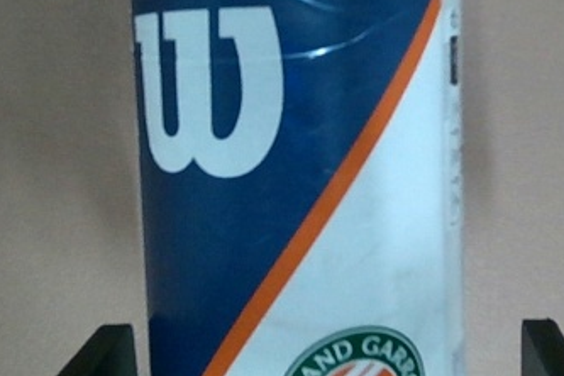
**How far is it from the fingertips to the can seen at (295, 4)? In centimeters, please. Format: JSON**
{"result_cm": 9.3}

